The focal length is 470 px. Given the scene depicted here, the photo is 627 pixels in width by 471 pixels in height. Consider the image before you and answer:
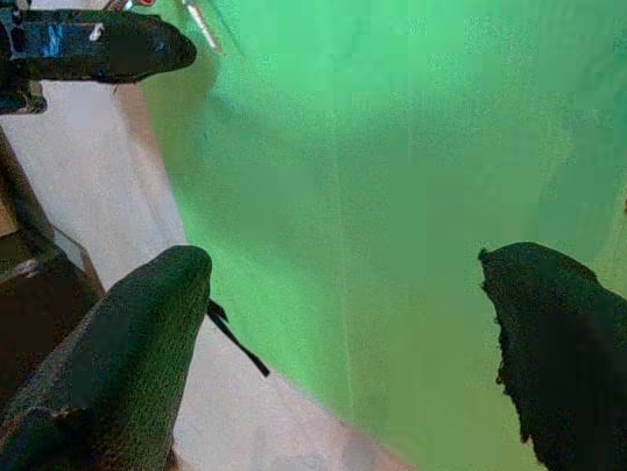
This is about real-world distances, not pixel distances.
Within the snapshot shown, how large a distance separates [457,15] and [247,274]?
0.723ft

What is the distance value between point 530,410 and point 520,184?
0.09 metres

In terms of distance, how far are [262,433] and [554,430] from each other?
42.3 centimetres

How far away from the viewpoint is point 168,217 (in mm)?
364

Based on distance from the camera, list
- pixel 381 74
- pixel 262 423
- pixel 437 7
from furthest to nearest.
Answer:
pixel 262 423
pixel 381 74
pixel 437 7

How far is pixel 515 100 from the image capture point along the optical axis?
139mm

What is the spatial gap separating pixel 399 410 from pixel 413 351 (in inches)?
2.23

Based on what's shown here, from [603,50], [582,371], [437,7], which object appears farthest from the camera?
[437,7]

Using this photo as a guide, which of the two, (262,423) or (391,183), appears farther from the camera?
(262,423)

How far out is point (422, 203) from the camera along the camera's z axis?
184mm

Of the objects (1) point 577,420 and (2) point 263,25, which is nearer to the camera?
(1) point 577,420

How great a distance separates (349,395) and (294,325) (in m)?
0.06

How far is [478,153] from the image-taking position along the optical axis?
0.513 ft

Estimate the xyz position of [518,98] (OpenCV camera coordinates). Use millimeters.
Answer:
(61, -41, 139)

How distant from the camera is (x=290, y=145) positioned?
0.727 ft

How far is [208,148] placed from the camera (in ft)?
0.90

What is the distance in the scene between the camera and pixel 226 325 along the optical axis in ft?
1.28

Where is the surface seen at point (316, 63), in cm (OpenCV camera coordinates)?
(0.1, -6.9, 18.6)

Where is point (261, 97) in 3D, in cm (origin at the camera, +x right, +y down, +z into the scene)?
(-2.4, -6.5, 21.8)

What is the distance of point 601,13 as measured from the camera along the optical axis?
11.4cm

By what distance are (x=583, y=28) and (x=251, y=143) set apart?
16.0 centimetres

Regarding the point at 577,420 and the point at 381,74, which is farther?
the point at 381,74

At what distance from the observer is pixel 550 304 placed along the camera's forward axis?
0.08 metres
